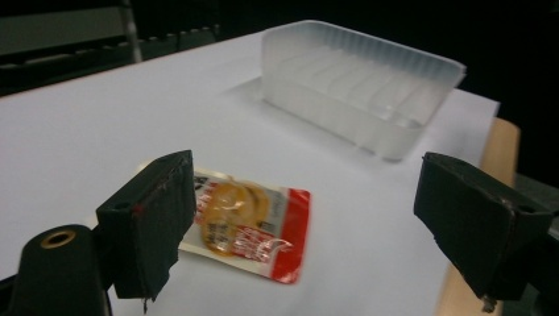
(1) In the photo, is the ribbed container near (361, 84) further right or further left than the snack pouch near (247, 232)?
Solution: right
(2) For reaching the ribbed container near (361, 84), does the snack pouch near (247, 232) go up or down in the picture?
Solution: up
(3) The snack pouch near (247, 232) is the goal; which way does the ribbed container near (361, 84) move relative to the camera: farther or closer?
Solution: closer
